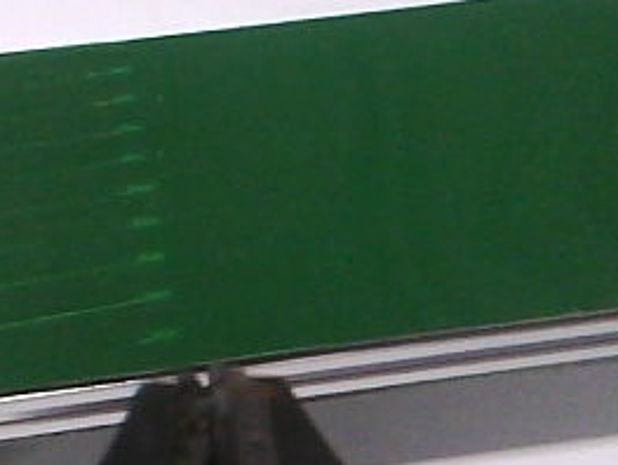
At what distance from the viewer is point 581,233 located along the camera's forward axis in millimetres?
369

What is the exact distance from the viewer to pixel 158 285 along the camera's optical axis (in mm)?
347

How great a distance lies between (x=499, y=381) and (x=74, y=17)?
10.37 inches

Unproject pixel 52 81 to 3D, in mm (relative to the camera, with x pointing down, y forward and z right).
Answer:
(-54, 404, -91)

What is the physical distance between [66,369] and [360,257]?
0.096m

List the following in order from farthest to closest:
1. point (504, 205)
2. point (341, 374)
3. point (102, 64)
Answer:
point (102, 64), point (504, 205), point (341, 374)

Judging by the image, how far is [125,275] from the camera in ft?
1.142

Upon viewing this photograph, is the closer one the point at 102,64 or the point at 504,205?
the point at 504,205

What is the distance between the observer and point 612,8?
44.5 centimetres

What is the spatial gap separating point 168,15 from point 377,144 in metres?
0.189

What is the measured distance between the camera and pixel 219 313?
341 mm

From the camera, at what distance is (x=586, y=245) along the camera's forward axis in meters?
0.366

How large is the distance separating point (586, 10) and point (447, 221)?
125 millimetres

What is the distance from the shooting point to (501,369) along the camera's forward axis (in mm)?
356

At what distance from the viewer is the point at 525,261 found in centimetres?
35.9

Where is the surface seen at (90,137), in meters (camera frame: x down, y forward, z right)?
(-0.032, 0.387, -0.074)

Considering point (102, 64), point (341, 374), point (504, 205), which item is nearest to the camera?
point (341, 374)

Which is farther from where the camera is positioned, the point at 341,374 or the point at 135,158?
the point at 135,158

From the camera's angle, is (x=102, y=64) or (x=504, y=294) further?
(x=102, y=64)

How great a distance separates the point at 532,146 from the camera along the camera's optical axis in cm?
39.4

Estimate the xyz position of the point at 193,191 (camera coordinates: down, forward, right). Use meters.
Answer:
(-0.013, 0.373, -0.037)

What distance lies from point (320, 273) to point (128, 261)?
5.9 cm

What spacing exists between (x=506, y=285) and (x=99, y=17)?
0.268 metres
